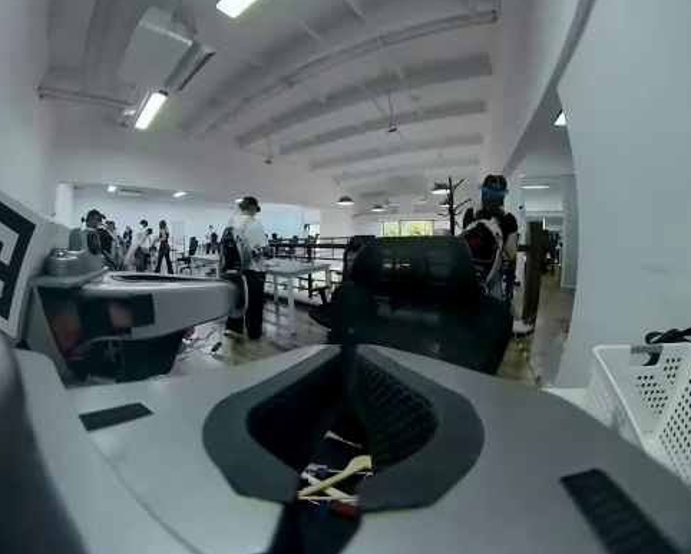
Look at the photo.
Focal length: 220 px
<question>Please report the distance between the lens and the point at x=529, y=135.</question>
<answer>approximately 1.51 meters</answer>
<question>Please report the distance between the lens and the point at x=526, y=316.</question>
<answer>approximately 2.18 meters</answer>
<question>Please report the distance between the lens and the point at x=191, y=91.</question>
<answer>approximately 2.24 meters</answer>
